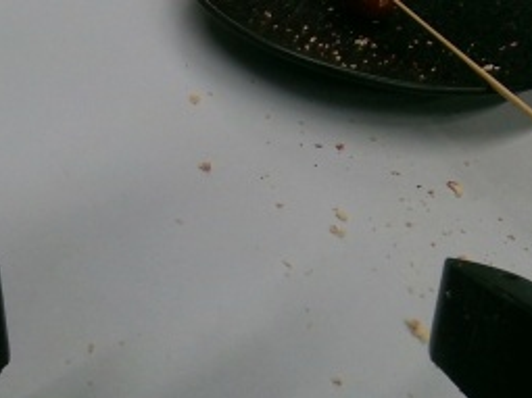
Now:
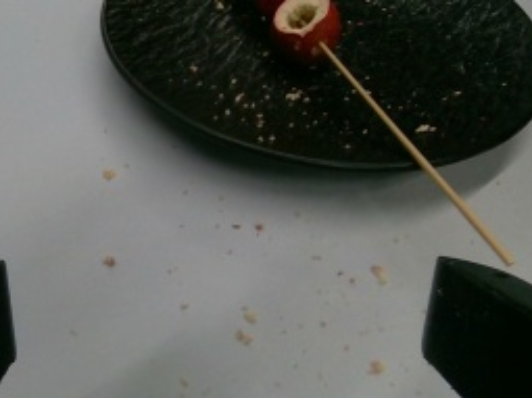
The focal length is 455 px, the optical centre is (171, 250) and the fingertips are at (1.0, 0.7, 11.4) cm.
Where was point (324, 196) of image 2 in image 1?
[396, 126]
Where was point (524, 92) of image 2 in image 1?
out of view
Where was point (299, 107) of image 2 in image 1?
[368, 51]
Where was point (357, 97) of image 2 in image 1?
[420, 45]
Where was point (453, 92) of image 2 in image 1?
[509, 44]
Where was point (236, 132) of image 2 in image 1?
[320, 59]
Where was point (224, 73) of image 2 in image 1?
[295, 21]
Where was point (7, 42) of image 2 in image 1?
out of view
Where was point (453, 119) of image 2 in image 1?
[513, 63]
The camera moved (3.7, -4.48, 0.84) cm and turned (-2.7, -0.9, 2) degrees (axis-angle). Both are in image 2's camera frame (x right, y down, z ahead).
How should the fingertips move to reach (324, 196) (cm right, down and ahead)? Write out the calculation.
Match in image 1: (396, 126)
Lens distortion: small
With the camera's turn undone = (396, 126) rotated by (2.7, 0.9, -2) degrees = (403, 93)
Parallax in y = 93 - 196 = -103 px
Pixels from centre = 93 - 250 = -157 px
Depth = (focal length × move down - pixels from centre × move ahead) / parallax = (455 × (-4.48) - (-157) × 0.84) / (-103) = (-2038.4 - (-131.88)) / (-103) = -1906.52 / (-103) = 18.5 cm
Right of the camera = (x - centre x) × depth / focal length = (324 - 171) × 18.5 / 455 = 6.2 cm
Down from the camera = (y - centre y) × depth / focal length = (196 - 250) × 18.5 / 455 = -2.2 cm
Offset = (right, down, depth) - fingertips = (6.2, -2.2, 18.5) - (1.0, 0.7, 11.4) = (5.2, -2.9, 7.1) cm
Between the fingers? no
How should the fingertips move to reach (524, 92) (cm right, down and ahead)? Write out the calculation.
Match in image 1: out of view, so can't triangulate
Depth by eye ≈ 19.0 cm
Right of the camera ≈ 14.9 cm
Down from the camera ≈ -6.7 cm
Offset = (right, down, depth) - fingertips = (14.9, -6.7, 19.0) - (1.0, 0.7, 11.4) = (13.9, -7.4, 7.6) cm
Between the fingers? no
